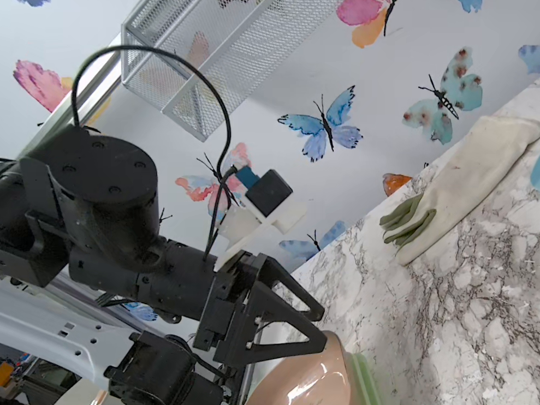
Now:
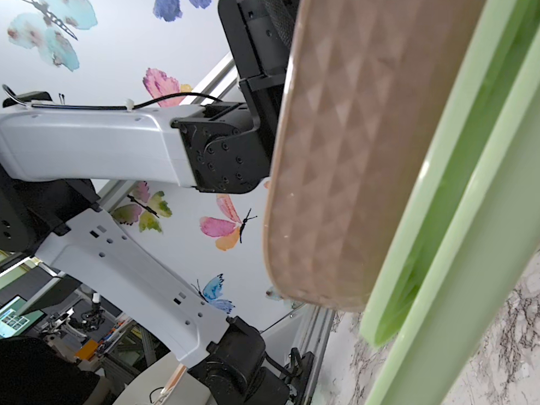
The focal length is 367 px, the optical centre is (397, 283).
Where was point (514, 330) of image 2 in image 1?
[428, 308]
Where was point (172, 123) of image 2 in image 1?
moved
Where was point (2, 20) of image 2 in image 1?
out of view
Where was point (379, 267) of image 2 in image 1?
moved
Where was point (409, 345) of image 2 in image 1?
moved
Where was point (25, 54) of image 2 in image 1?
out of view
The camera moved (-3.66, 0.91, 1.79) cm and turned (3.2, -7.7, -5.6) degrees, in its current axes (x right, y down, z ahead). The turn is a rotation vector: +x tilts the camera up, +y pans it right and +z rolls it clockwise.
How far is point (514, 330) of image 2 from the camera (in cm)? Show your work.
In image 1: (428, 308)
Lens distortion: small
With the camera's turn undone = (428, 308) rotated by (-3.2, 7.7, 5.6) degrees = (475, 335)
Disparity in x = 475 - 514 = -39 px
Pixels from centre = 475 - 397 = 78 px
Depth = (focal length * move right - pixels from centre * move ahead) / disparity = (367 * (-3.66) - 78 * 1.79) / (-39) = (-1343.22 - 139.62) / (-39) = -1482.84 / (-39) = 38.0 cm
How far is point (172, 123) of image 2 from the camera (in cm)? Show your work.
In image 1: it moved, so can't triangulate
Depth by eye ≈ 27.7 cm
